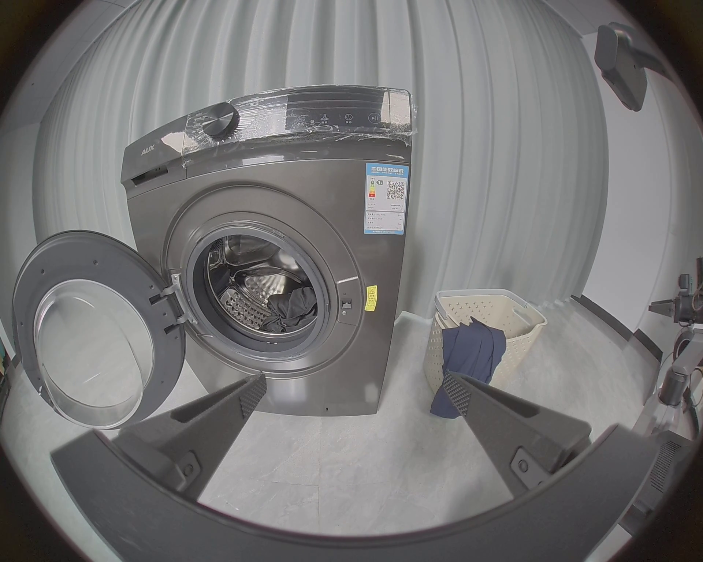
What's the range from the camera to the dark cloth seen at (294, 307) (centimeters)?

58 cm

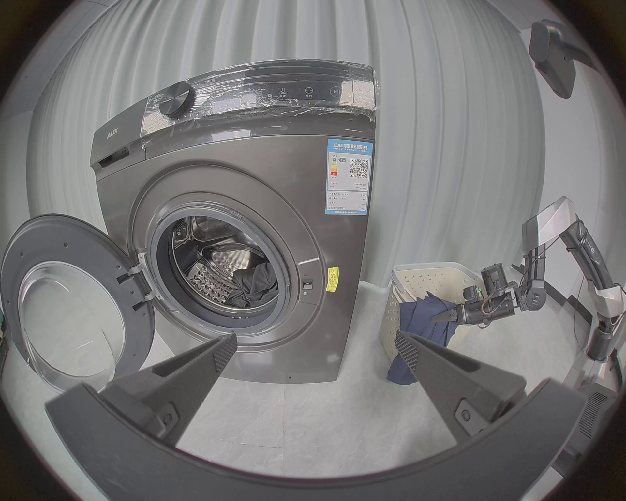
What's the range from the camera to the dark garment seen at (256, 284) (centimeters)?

52 cm

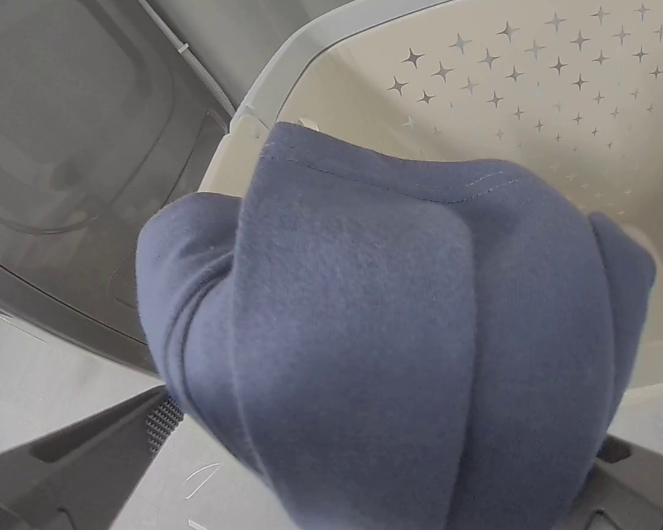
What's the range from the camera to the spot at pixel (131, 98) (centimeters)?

28 cm

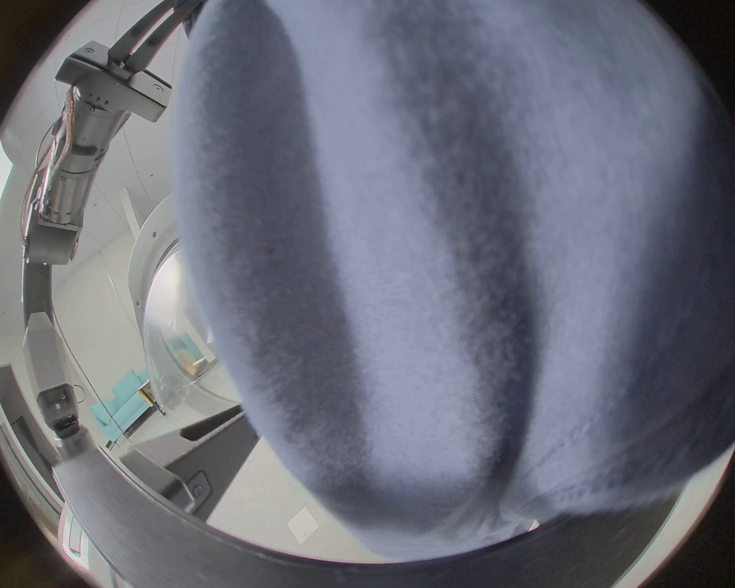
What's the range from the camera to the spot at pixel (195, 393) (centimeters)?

25 cm

